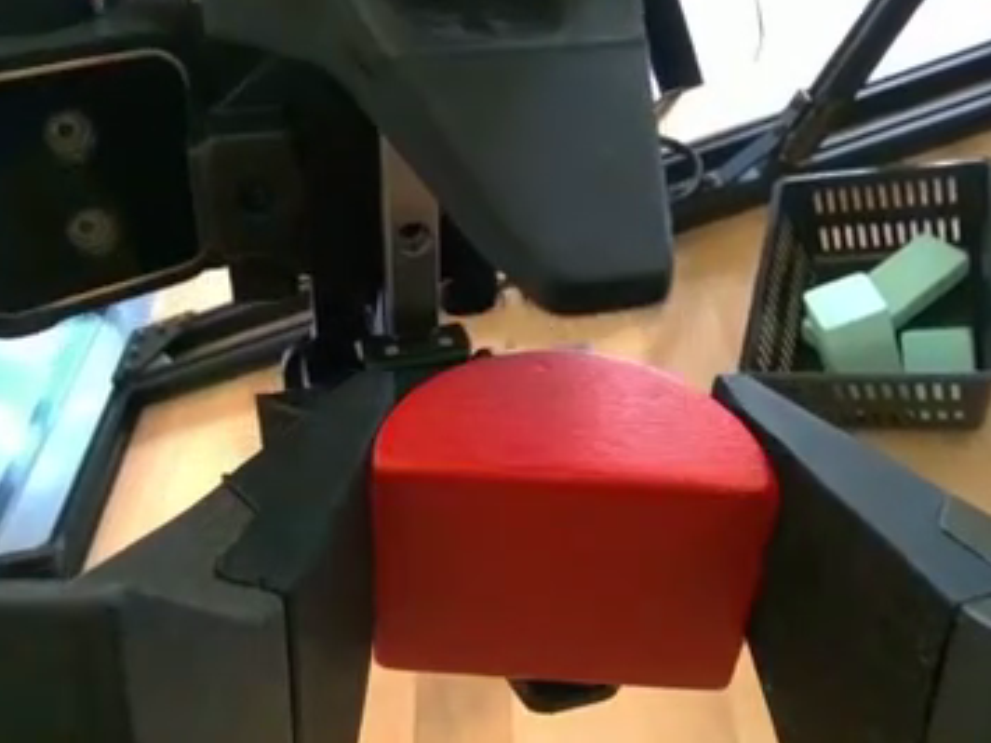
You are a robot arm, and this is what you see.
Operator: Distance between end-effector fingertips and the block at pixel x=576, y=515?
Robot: 26mm
